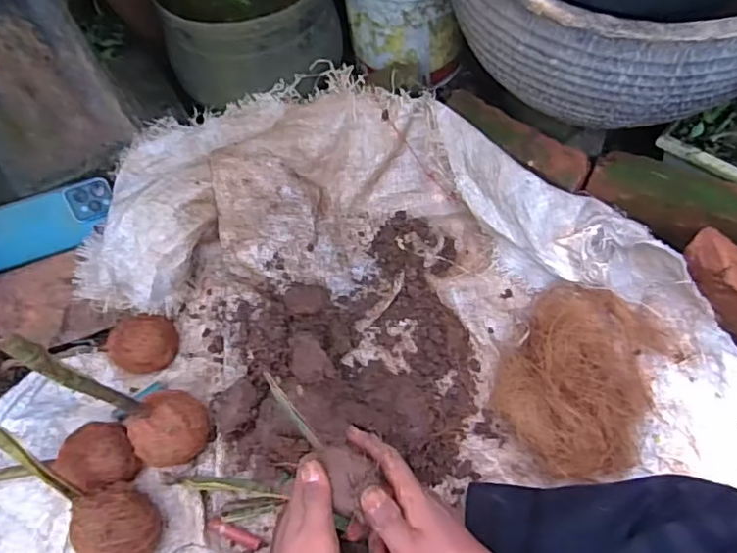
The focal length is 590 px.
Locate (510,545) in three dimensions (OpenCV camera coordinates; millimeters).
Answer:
(126, 240, 518)

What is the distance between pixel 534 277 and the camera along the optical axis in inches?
28.07

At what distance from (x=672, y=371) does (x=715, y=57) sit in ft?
1.14

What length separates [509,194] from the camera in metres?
0.69

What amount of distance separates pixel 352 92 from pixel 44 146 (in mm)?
370

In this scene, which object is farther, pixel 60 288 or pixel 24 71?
pixel 60 288

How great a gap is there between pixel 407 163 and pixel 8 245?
0.51 metres

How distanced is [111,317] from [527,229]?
1.721 feet

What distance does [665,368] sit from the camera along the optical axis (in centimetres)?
66.9

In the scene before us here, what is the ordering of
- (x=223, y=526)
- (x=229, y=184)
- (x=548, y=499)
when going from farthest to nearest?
1. (x=229, y=184)
2. (x=223, y=526)
3. (x=548, y=499)

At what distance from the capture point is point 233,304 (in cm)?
72.1

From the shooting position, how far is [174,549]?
0.63 meters

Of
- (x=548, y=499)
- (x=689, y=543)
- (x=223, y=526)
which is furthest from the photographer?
(x=223, y=526)

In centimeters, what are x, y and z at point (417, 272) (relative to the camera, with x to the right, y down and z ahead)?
(6.1, -0.6, 73.2)

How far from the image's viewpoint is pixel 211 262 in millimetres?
788

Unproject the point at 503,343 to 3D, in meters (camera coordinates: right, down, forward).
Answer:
(0.162, 0.080, 0.698)

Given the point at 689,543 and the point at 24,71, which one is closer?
the point at 689,543

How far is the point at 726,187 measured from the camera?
0.65 metres

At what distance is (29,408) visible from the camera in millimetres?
728

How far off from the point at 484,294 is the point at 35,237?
564mm

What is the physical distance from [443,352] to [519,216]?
18.4 centimetres

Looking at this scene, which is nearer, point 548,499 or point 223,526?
point 548,499

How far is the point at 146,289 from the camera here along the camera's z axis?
0.70 m
